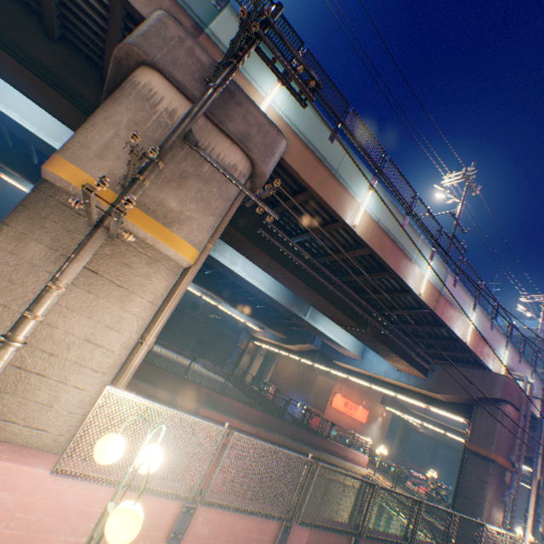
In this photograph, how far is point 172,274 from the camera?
6074mm

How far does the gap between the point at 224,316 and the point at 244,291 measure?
23866 mm

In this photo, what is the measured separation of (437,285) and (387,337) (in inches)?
189

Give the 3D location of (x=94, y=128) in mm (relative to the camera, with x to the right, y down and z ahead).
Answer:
(-3492, -2822, 5359)

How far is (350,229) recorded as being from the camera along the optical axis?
1030cm

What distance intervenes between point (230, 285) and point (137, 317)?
75.8ft

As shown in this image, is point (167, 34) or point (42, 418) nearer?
point (42, 418)

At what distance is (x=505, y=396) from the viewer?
1524cm

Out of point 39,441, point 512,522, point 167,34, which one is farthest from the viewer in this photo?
point 512,522

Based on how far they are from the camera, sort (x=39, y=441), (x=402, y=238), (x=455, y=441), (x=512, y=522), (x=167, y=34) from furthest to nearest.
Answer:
(x=455, y=441) > (x=512, y=522) > (x=402, y=238) > (x=167, y=34) > (x=39, y=441)

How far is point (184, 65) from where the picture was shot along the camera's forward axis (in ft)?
20.4

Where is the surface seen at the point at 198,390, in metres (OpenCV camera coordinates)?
(-4.17, 6.73, 15.43)

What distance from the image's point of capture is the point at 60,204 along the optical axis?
16.5 ft

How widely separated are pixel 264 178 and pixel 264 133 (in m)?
1.13

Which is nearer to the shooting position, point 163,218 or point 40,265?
point 40,265

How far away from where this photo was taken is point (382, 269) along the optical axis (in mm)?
12203

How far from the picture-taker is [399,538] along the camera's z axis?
7.93 metres

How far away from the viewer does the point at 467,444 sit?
1548 cm

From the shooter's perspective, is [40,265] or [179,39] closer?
[40,265]

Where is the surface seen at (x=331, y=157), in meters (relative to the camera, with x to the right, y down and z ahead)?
(2.14, -4.09, 9.73)

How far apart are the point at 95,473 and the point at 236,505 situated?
2531 millimetres

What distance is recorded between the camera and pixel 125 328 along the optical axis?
552cm

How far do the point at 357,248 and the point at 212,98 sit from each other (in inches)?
333
